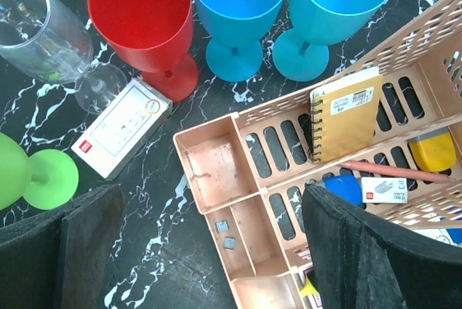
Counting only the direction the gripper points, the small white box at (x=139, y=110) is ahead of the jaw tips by 19.9 cm.
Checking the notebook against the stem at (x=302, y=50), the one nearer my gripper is the notebook.
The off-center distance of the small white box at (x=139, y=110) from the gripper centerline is 9.0 cm to the left.
